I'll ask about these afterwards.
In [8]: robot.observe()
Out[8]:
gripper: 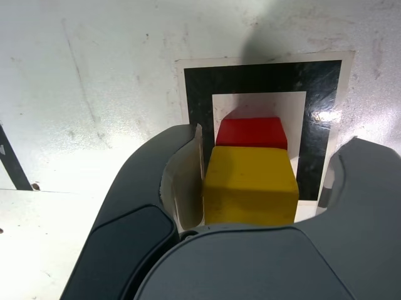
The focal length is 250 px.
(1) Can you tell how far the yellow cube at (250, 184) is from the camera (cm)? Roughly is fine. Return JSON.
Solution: {"value_cm": 11}
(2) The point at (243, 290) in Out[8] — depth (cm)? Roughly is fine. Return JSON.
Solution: {"value_cm": 5}
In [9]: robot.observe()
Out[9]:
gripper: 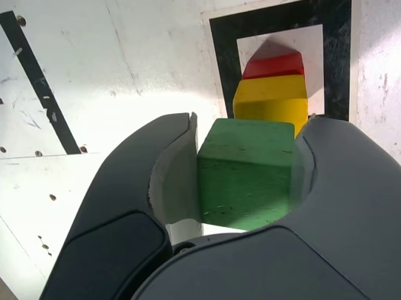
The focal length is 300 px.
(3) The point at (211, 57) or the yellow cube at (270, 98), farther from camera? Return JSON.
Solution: {"value": "point at (211, 57)"}
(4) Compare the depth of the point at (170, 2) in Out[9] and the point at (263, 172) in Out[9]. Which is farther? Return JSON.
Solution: {"value": "point at (170, 2) in Out[9]"}
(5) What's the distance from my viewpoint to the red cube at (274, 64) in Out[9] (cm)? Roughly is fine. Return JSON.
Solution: {"value_cm": 21}
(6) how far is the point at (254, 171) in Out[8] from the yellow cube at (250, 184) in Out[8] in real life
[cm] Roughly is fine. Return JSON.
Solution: {"value_cm": 1}
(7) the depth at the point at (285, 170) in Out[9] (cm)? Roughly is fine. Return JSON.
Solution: {"value_cm": 11}
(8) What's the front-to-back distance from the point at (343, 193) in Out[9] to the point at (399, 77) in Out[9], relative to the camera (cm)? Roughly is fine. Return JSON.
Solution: {"value_cm": 14}
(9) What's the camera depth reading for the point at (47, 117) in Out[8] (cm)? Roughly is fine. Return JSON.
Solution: {"value_cm": 20}
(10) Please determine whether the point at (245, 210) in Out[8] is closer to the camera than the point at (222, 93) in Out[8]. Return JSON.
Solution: {"value": true}
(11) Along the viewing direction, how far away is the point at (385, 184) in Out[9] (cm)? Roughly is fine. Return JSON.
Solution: {"value_cm": 7}
